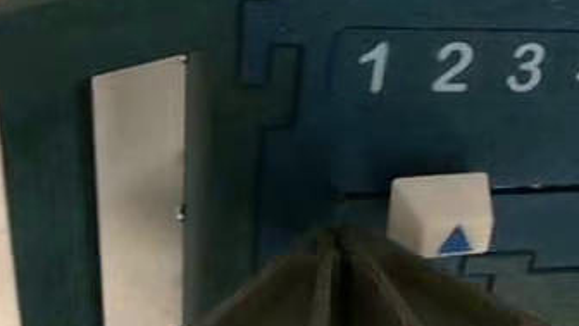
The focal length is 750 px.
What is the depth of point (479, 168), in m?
0.151
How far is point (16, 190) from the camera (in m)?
0.136
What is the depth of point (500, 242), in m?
0.162
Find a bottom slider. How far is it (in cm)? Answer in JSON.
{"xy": [442, 216], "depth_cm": 14.0}
